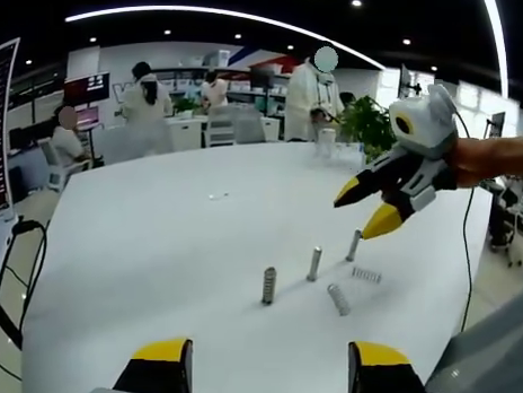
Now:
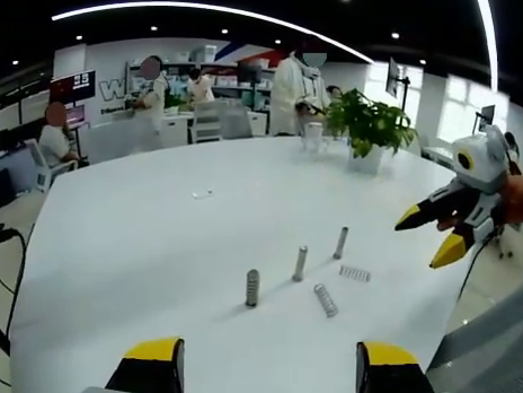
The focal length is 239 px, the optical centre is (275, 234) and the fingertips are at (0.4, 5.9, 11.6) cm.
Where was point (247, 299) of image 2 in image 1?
[263, 297]
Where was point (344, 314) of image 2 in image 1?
[356, 313]
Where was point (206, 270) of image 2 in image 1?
[222, 269]
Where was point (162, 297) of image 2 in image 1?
[177, 295]
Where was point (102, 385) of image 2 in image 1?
[109, 386]
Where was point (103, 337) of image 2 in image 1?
[115, 332]
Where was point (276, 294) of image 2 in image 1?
[291, 292]
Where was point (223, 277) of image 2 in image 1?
[237, 276]
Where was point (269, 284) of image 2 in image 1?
[285, 283]
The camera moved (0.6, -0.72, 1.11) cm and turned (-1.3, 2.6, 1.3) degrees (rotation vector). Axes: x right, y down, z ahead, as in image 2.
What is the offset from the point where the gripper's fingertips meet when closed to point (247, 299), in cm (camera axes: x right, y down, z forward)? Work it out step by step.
Same point in image 1: (263, 297)
Lens distortion: small
Without the rotation = (263, 297) rotated by (1.3, -2.6, -1.3) degrees = (254, 292)
Shift in x = 254 - 247 = 7 px, too small to triangulate
Depth by eye ≈ 29.7 cm
Right of the camera ≈ -3.5 cm
Down from the camera ≈ 8.3 cm
From the fingertips = (right, down, depth) - fingertips = (-3.5, 8.3, 29.7) - (0.4, 5.9, 11.6) = (-3.9, 2.4, 18.1) cm
Between the fingers? no
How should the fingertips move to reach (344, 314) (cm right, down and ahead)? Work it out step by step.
Same point in image 1: (356, 313)
Lens distortion: too large to triangulate
Depth by eye ≈ 30.3 cm
Right of the camera ≈ 9.4 cm
Down from the camera ≈ 10.8 cm
From the fingertips = (right, down, depth) - fingertips = (9.4, 10.8, 30.3) - (0.4, 5.9, 11.6) = (9.0, 4.9, 18.7) cm
Between the fingers? no
